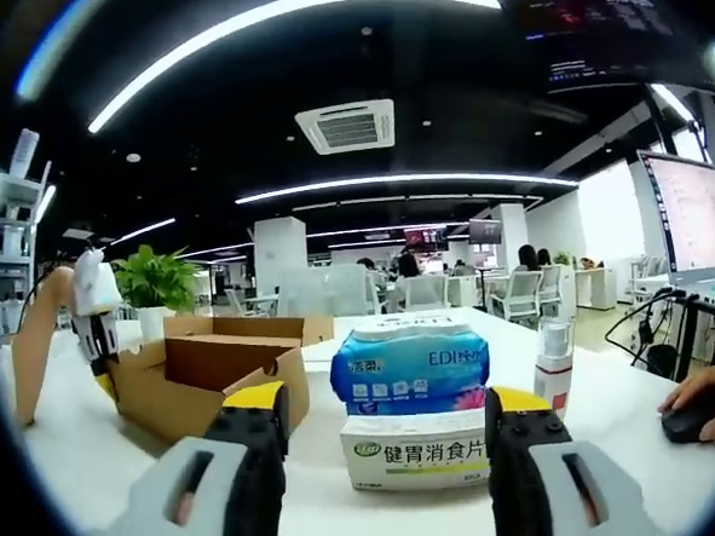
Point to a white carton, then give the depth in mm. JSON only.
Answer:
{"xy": [413, 453], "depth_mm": 140}

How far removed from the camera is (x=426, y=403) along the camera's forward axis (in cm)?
20.0

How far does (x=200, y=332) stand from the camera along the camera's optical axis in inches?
18.06

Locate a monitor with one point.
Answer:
[698, 208]

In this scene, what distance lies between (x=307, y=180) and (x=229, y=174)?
124.5cm

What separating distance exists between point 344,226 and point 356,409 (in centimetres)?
479.8

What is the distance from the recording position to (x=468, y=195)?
4.444 meters

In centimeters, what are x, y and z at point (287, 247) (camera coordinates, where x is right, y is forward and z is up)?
(-136.9, 484.3, 40.3)

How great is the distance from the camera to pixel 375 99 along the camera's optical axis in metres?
1.990

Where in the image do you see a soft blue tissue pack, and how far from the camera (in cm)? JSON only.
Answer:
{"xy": [408, 366], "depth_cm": 20.4}

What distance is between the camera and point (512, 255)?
452.1 cm

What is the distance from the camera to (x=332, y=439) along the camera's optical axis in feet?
0.752

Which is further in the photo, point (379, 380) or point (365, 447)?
point (379, 380)

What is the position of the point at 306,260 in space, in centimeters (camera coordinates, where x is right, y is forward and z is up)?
(-97.6, 484.4, 14.1)

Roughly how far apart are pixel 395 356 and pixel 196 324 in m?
0.453

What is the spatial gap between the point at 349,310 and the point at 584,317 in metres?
3.815

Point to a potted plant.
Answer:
(153, 288)

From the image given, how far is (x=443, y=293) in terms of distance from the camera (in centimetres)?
265.1

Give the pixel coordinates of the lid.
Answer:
(34, 349)

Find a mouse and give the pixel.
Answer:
(698, 416)

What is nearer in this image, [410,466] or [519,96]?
[410,466]

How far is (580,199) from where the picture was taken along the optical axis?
11.184 feet

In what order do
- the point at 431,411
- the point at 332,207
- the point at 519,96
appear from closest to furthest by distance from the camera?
the point at 431,411 < the point at 519,96 < the point at 332,207
